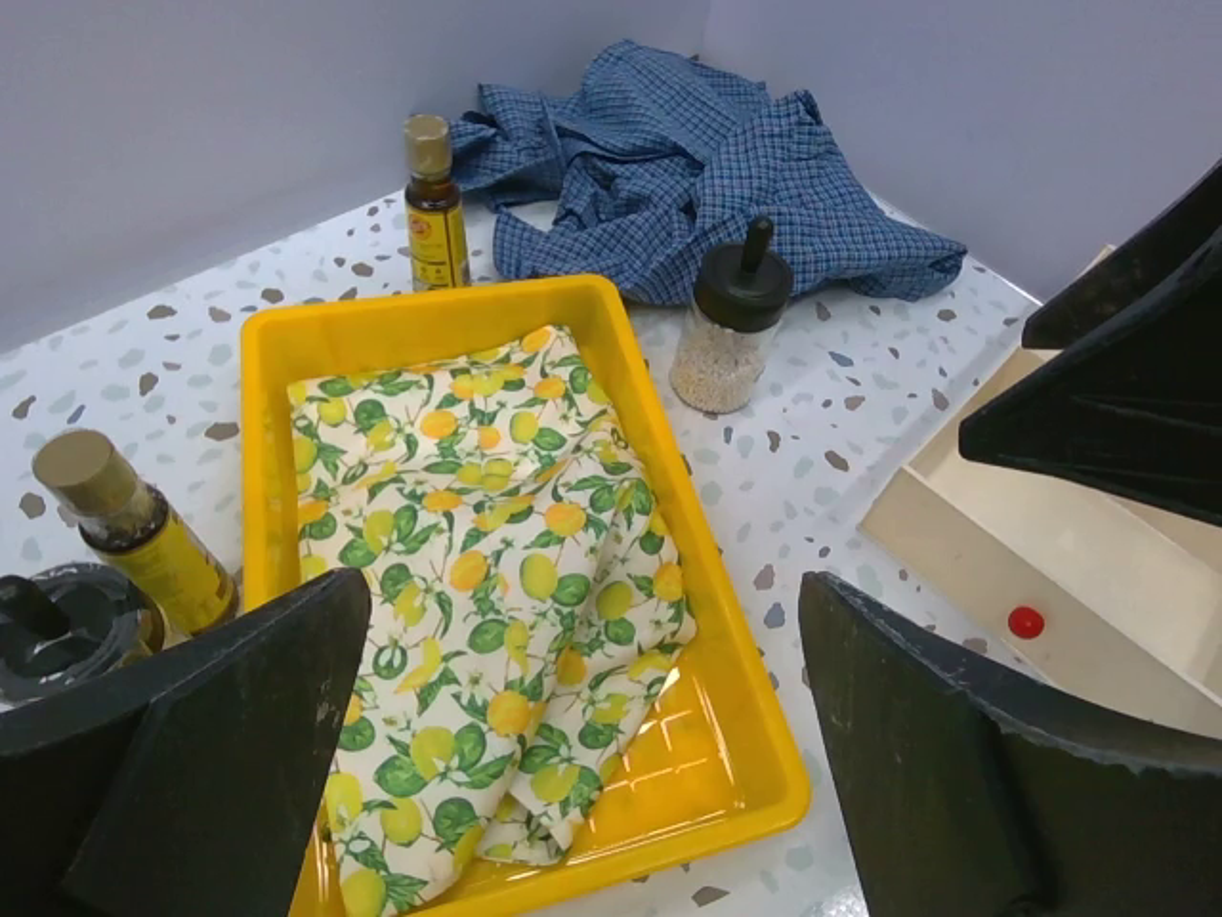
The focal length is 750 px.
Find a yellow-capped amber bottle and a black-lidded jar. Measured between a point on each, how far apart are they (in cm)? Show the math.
Yellow-capped amber bottle: at (434, 199), depth: about 48.3 cm
Black-lidded jar: at (745, 281), depth: about 46.9 cm
Difference in the image plane: about 20.8 cm
Depth difference = 48.3 - 46.9 = 1.4 cm
Straight-line distance = sqrt(difference in the image plane^2 + depth difference^2) = sqrt(20.8^2 + 1.4^2) = 20.8 cm
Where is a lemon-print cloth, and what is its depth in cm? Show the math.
Location: (478, 478)
Edges: (430, 366), (541, 862)
Size in the image = sqrt((541 - 430)^2 + (862 - 366)^2) = 508 px
Real size: about 31.1 cm
Distance from the camera = focal length * real size / size in the image = 750 * 31.1 / 508 = 45.9 cm
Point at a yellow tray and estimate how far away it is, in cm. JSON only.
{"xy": [711, 782], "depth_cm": 39.8}
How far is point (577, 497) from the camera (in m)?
0.415
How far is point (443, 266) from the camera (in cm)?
52.2
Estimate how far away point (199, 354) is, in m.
0.528
